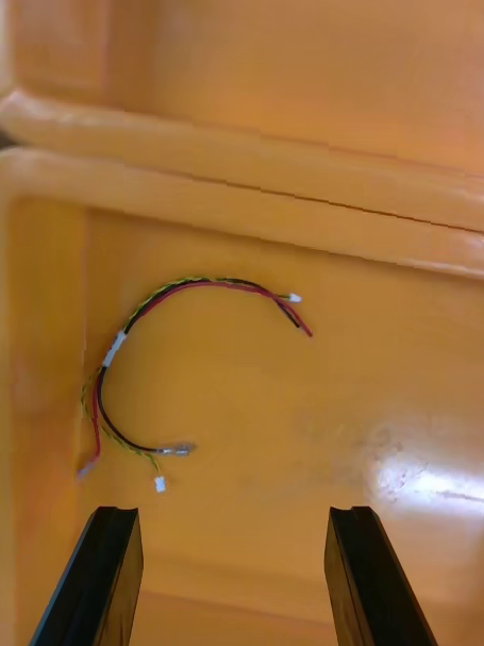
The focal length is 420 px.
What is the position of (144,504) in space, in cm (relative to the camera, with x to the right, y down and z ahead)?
(-6.2, 11.5, 26.6)

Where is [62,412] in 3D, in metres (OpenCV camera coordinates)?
(-0.096, 0.048, 0.223)

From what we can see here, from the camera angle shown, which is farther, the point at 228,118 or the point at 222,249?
the point at 222,249

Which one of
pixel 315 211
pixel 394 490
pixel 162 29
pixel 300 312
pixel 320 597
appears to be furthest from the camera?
pixel 320 597

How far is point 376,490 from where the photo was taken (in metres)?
0.25

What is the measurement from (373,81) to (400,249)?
8.8 cm

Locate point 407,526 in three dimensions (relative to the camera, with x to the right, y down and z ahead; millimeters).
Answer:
(103, 126, 263)

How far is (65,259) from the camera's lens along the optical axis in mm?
192

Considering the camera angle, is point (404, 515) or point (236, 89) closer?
point (236, 89)

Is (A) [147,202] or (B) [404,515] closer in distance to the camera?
(A) [147,202]

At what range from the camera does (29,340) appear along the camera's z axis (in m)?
0.17

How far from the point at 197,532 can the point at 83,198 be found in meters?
0.22

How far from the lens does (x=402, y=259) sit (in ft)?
0.46

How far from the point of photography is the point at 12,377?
16.8 cm

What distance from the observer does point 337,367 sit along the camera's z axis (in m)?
0.23

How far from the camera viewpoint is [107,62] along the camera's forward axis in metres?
0.18

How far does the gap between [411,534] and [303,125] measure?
0.813 feet

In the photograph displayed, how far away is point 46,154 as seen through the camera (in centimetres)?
13.3

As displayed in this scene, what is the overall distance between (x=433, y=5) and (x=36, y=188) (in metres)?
0.17

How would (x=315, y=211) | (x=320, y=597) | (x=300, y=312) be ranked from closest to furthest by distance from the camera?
(x=315, y=211), (x=300, y=312), (x=320, y=597)

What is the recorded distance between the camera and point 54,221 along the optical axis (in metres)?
0.18

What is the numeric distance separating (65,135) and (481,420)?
0.24 meters

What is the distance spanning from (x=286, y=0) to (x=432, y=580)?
1.109 ft
